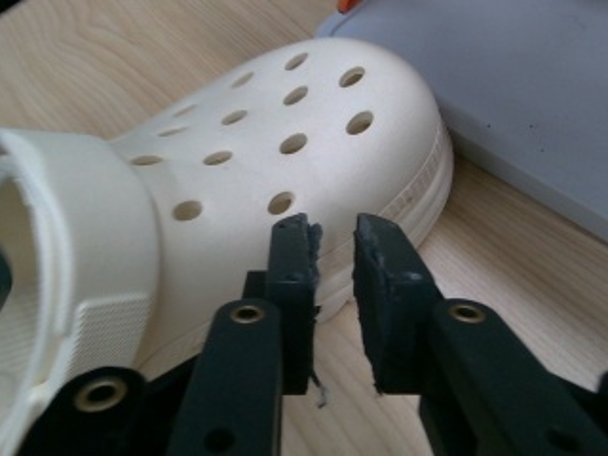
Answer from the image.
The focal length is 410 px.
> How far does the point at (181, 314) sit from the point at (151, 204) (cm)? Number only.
3.1
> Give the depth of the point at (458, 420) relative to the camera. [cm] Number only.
6.7
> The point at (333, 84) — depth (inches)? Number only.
5.4
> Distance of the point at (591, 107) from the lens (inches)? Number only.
7.0
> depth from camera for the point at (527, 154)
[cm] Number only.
17.4
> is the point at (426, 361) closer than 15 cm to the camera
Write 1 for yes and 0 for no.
1
